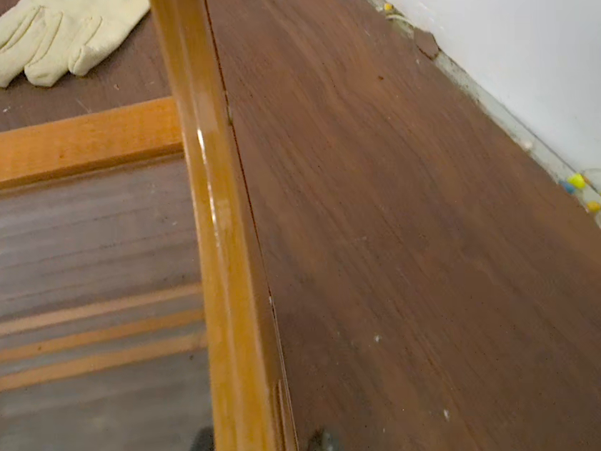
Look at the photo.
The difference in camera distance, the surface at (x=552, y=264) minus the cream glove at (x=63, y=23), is -138 mm.
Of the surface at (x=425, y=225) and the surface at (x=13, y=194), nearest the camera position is the surface at (x=13, y=194).
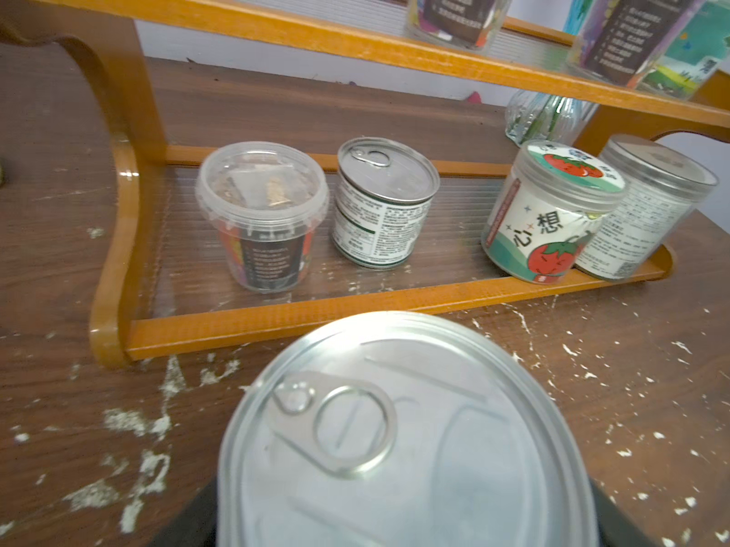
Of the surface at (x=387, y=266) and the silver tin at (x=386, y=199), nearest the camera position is the silver tin at (x=386, y=199).
